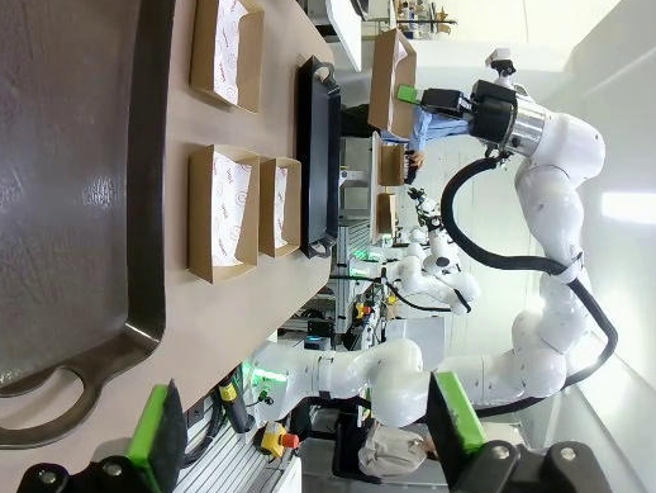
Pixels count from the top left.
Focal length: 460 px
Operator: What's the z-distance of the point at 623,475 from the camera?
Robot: About 2.24 meters
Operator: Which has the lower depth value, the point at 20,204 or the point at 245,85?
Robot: The point at 20,204
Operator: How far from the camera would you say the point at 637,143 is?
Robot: About 2.60 meters
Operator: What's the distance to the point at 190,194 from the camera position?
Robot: About 0.46 meters
